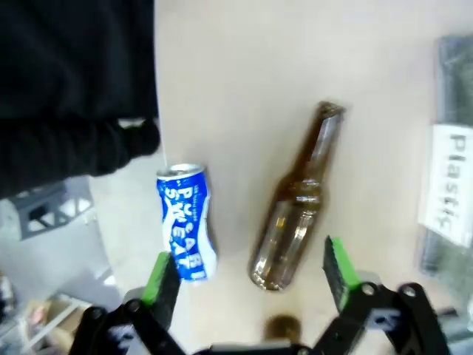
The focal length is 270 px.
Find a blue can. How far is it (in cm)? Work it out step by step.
Location: (186, 231)
Endpoints: (180, 164), (195, 281)
Size in pixels = √((195 − 180)² + (281 − 164)²) = 118 px
Actual size ≈ 13.3 cm
Distance = focal length × actual size ÷ size in pixels = 270 × 13.3 ÷ 118 = 30.4 cm
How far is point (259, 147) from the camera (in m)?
0.276
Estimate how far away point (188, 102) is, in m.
0.281
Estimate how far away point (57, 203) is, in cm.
156.3
